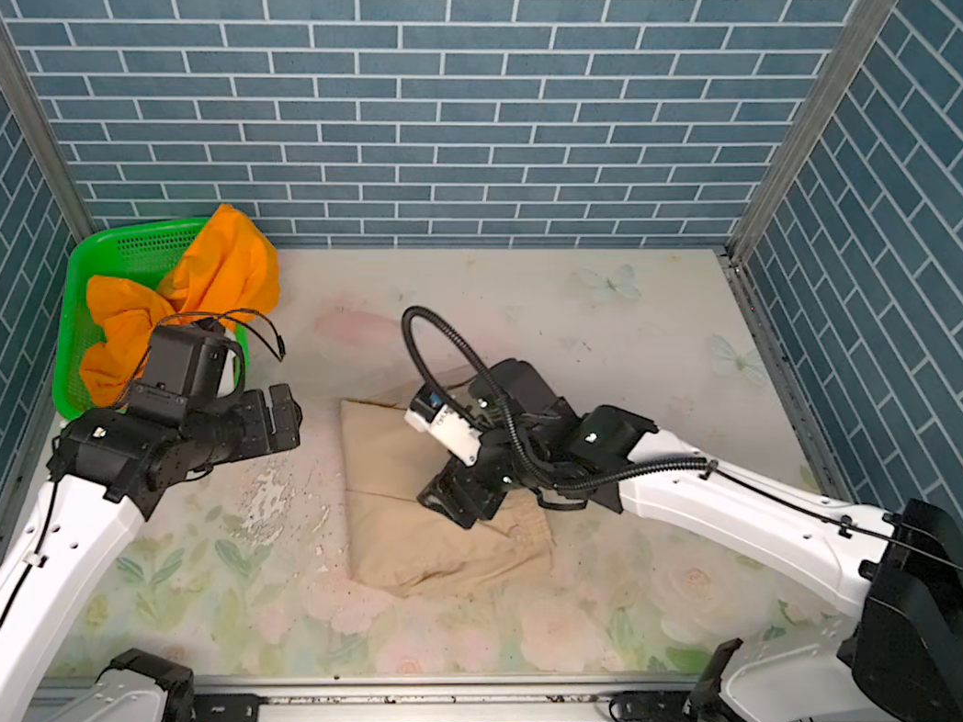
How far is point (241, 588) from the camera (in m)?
0.854
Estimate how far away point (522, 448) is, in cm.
61.3
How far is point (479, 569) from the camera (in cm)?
85.2
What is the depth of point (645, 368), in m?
1.095
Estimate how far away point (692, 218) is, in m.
1.242
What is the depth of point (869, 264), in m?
0.944
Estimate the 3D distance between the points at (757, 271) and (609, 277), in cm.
28.3
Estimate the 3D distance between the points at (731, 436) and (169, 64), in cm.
100.6
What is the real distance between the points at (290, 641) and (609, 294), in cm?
76.2
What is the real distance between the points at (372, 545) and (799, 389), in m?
0.761
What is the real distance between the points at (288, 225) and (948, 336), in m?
0.986
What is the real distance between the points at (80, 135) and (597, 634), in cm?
105.6
